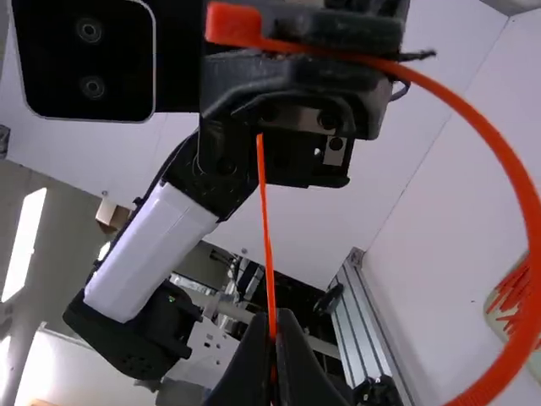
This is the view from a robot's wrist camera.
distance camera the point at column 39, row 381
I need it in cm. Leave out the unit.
360.4
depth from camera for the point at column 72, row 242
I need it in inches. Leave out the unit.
137.3
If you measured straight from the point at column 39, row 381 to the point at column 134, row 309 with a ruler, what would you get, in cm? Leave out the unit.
445.2
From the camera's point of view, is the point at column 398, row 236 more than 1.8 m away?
No
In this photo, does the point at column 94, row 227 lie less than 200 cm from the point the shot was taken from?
No
